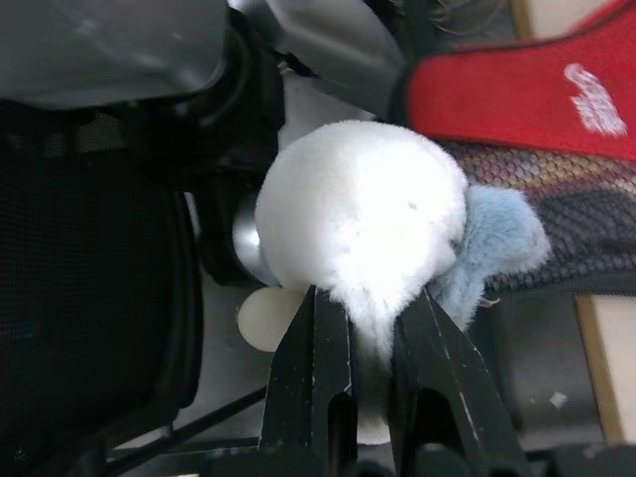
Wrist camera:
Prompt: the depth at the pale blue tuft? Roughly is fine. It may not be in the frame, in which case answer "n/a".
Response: approx. 9 cm

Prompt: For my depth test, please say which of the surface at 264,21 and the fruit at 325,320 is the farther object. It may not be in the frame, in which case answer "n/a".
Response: n/a

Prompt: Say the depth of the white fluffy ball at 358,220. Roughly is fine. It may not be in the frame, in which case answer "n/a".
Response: approx. 8 cm

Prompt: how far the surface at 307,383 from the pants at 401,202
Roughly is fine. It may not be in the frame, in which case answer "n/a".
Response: n/a

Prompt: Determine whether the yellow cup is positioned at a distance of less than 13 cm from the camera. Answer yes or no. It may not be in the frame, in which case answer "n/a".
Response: n/a

